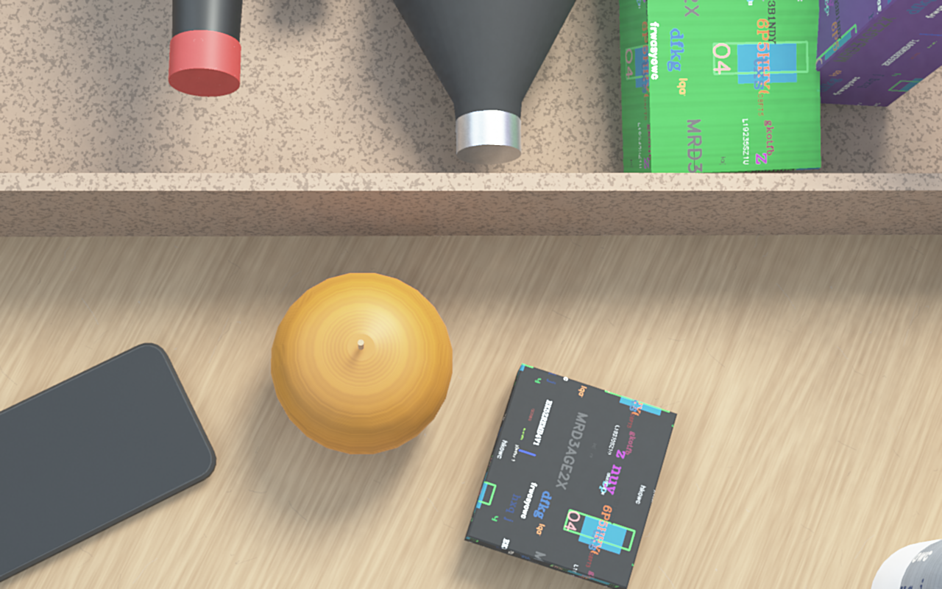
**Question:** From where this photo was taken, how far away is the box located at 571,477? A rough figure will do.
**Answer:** Close to 666 millimetres.

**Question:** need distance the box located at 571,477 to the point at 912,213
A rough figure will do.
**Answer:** Roughly 205 millimetres in a straight line.

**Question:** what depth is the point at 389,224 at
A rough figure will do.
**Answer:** It's about 694 millimetres away.

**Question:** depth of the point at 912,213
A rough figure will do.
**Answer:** 693 millimetres, roughly.

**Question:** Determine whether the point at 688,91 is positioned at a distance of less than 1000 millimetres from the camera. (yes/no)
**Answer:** Yes

